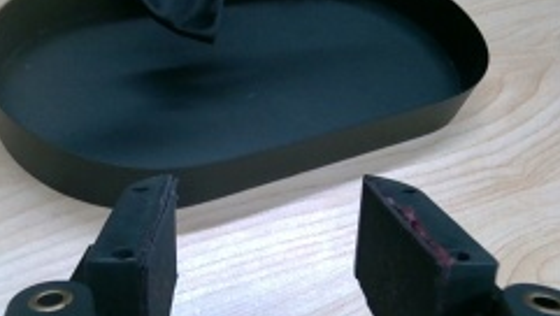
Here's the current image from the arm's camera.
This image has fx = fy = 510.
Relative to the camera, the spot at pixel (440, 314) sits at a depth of 76 millimeters.
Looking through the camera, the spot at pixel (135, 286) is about 71 millimeters away.
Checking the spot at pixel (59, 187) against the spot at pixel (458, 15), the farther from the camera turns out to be the spot at pixel (458, 15).
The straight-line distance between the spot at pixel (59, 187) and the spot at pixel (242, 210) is 83 millimeters.
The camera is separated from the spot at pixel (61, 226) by 204 millimeters.
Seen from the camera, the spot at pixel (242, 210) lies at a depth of 235 millimeters.
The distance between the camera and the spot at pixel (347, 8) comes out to 382 millimeters.
